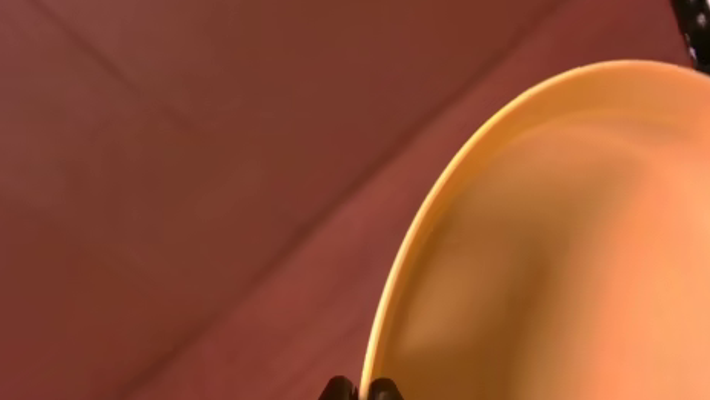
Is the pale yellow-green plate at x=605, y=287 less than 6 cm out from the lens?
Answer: no
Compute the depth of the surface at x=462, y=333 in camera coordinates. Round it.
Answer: ~11 cm
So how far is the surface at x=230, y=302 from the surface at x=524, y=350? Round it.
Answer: ~54 cm
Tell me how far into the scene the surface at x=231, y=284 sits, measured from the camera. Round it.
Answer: ~60 cm
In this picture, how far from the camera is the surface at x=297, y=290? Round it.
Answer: ~54 cm
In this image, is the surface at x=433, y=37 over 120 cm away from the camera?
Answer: no
